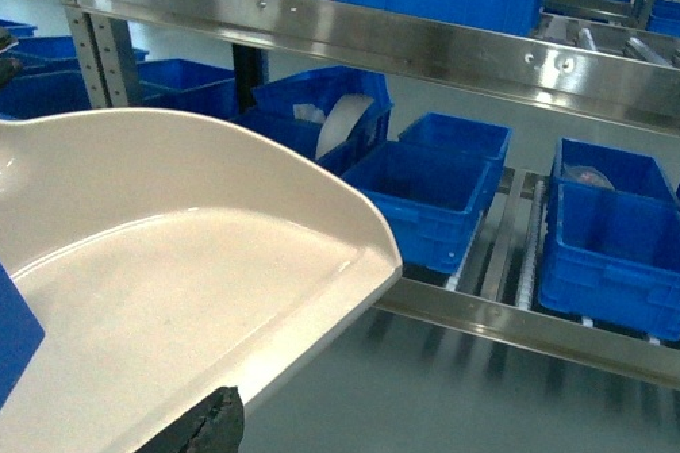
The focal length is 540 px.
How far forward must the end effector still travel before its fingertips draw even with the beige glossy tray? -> around 17.0 cm
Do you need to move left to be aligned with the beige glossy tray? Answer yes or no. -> yes
